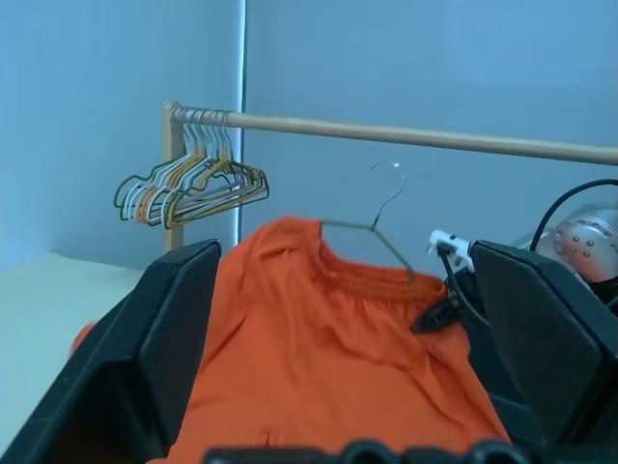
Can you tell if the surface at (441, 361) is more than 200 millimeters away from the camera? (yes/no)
yes
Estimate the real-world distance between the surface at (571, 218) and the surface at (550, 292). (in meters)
0.353 meters
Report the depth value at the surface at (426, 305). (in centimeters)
46.3 centimeters
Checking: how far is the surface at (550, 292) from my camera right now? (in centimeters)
7.3 centimeters
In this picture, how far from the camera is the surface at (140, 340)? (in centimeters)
6.2 centimeters
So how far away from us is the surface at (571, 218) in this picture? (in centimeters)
35.9 centimeters
